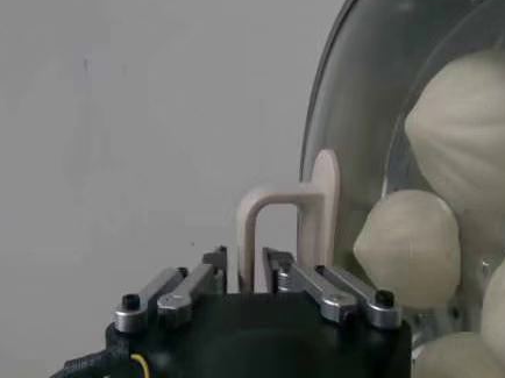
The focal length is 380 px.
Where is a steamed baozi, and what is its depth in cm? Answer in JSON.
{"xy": [492, 125], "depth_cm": 15.4}
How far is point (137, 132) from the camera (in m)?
0.474
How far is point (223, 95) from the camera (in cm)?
47.5
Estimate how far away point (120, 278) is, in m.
0.484
